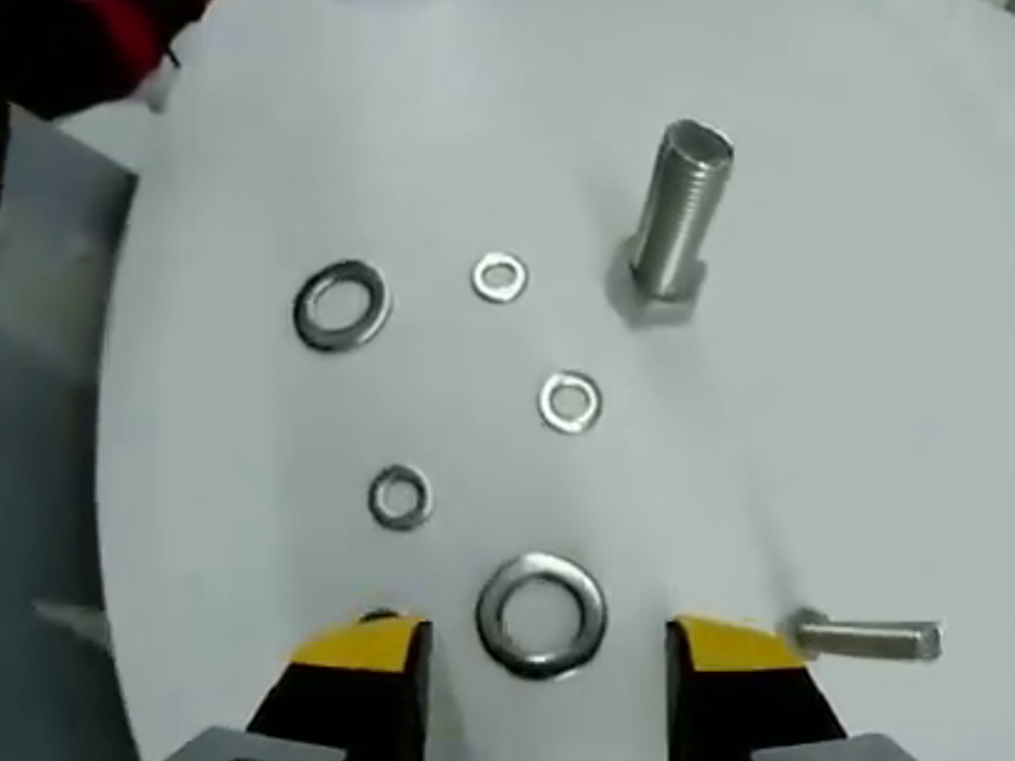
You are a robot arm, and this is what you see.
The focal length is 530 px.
[request] How broad is the small washers?
[reply] 1.9 centimetres
[request] I want to know how far the small washers is from the camera.
[reply] 15.8 centimetres
[request] How far apart, point to point, are the large washer at pixel (488, 615) and the large bolt at pixel (675, 215)?
[reply] 11.7 centimetres
[request] depth from camera for the large bolt
[reply] 12.7 centimetres
